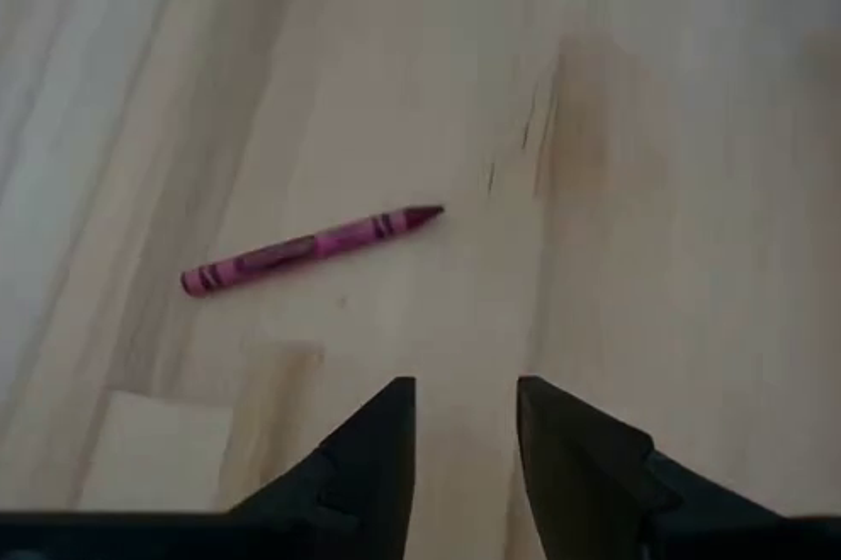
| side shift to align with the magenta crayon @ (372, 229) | left: 0.029 metres |
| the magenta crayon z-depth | 0.194 metres |
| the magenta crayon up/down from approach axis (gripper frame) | up: 0.016 metres |
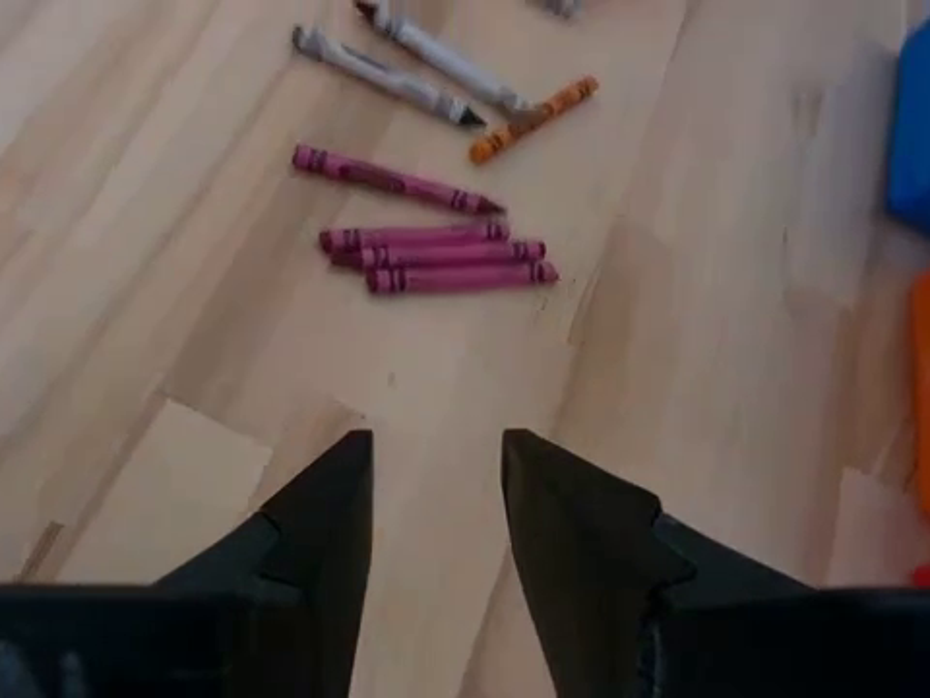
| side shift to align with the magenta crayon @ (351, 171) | left: 0.027 metres |
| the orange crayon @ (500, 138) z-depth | 0.277 metres |
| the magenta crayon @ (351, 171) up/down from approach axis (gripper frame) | up: 0.038 metres |
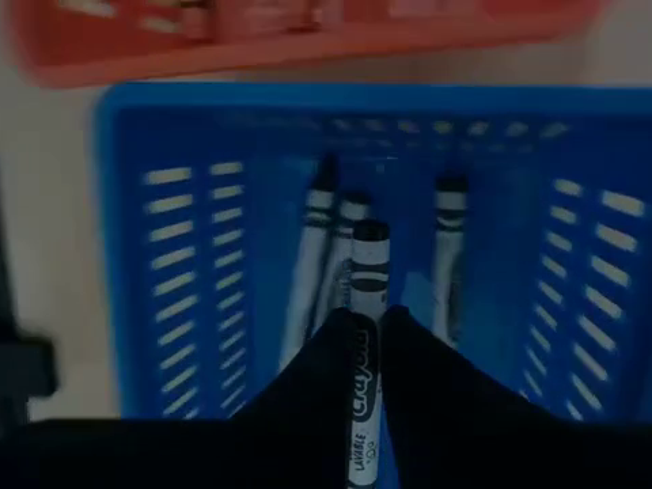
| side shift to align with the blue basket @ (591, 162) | right: 0.049 metres |
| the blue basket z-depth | 0.099 metres |
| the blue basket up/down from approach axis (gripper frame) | up: 0.039 metres |
